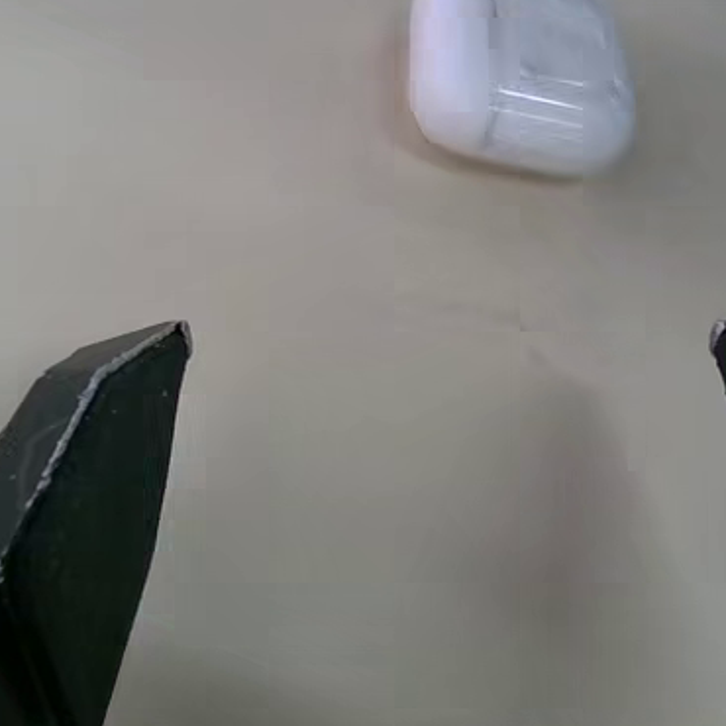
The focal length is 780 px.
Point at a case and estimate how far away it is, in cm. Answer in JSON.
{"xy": [520, 69], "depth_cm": 14.3}
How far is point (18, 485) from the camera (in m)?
0.061
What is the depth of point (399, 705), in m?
0.087
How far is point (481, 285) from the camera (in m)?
0.132
